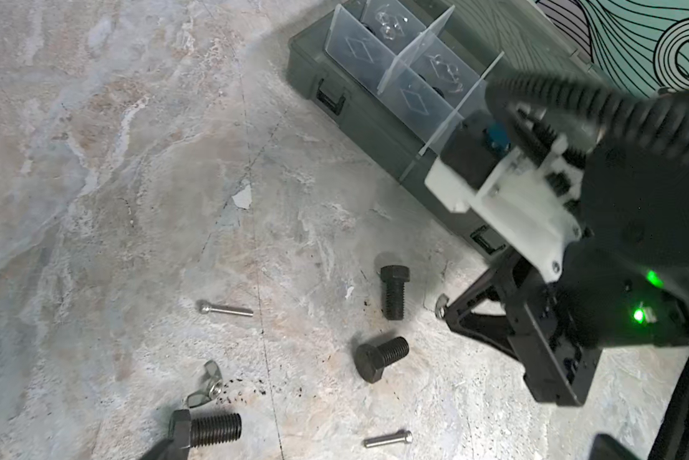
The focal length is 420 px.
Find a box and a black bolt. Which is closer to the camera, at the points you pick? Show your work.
Box: pixel (373, 140), depth ≈ 39.8 cm
Black bolt: pixel (212, 429), depth ≈ 25.8 cm
Compare the depths: 25.8 < 39.8
Answer: black bolt
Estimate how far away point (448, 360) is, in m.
0.35
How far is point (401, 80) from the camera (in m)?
0.41
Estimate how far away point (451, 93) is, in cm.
44.5
